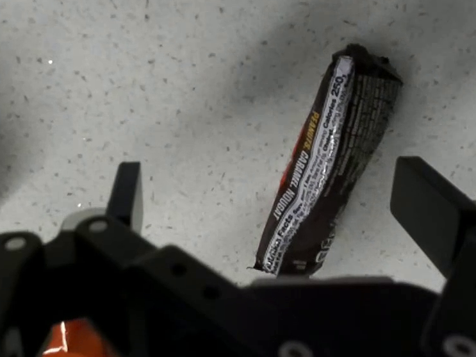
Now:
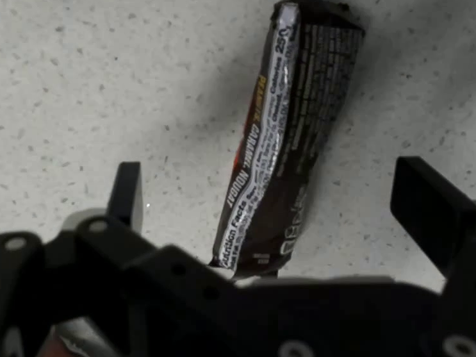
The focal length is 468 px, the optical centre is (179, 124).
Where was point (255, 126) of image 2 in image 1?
[304, 153]
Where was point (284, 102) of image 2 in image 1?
[335, 135]
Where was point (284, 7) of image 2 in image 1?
[341, 59]
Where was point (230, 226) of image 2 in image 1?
[277, 236]
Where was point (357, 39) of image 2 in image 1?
[397, 89]
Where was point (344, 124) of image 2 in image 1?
[374, 155]
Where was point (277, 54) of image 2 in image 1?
[332, 96]
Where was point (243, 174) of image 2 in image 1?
[290, 192]
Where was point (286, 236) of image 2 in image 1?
[321, 247]
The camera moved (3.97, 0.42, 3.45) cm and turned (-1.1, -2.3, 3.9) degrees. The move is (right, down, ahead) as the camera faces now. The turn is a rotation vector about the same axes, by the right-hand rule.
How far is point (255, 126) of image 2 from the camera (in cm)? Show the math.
Same point in image 1: (304, 153)
Lens distortion: small
Corrected for the turn = (304, 153) rotated by (1.1, 2.3, -3.9) degrees = (326, 135)
Shift in x = 326 - 255 = 71 px
Pixels from centre = 326 - 179 = 147 px
Depth = (focal length * move right - pixels from centre * move ahead) / shift = (468 * 3.97 - 147 * 3.45) / 71 = (1857.96 - 507.15) / 71 = 1350.81 / 71 = 19.0 cm
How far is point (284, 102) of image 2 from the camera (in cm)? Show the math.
Same point in image 1: (335, 135)
Lens distortion: small
Corrected for the turn = (335, 135) rotated by (1.1, 2.3, -3.9) degrees = (356, 115)
Shift in x = 356 - 284 = 72 px
Pixels from centre = 356 - 179 = 177 px
Depth = (focal length * move right - pixels from centre * move ahead) / shift = (468 * 3.97 - 177 * 3.45) / 72 = (1857.96 - 610.65) / 72 = 1247.31 / 72 = 17.3 cm
